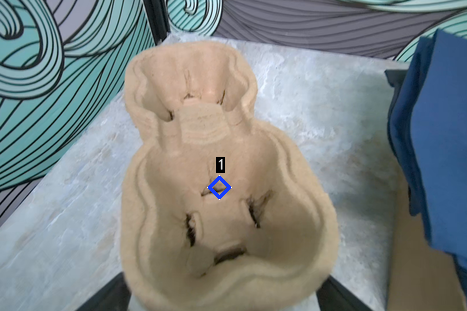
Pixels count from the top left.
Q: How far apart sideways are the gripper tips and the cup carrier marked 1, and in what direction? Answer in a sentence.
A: Centering the tool tip on the cup carrier marked 1 calls for a sideways translation of 1 millimetre to the left.
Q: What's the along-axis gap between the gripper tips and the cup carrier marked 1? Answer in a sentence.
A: Ignoring sideways offset, the cup carrier marked 1 is ahead of the fingertips along the gripper's axis by 61 millimetres.
